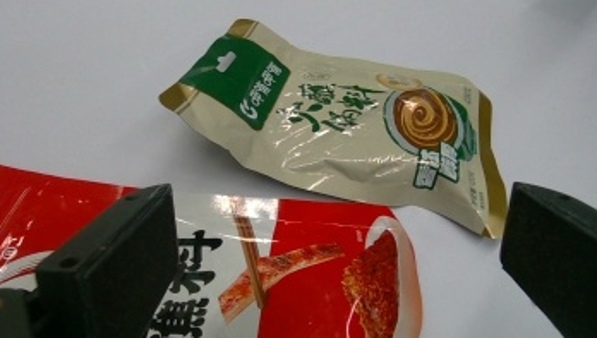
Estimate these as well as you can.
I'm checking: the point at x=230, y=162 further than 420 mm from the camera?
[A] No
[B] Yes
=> A
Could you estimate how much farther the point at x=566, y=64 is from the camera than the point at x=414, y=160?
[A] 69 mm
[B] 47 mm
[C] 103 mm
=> C
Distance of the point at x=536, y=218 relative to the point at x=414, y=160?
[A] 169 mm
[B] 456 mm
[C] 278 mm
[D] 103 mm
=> D
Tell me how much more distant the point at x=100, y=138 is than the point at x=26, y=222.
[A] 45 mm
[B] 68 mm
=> A
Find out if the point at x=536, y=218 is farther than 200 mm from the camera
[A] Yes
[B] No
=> B
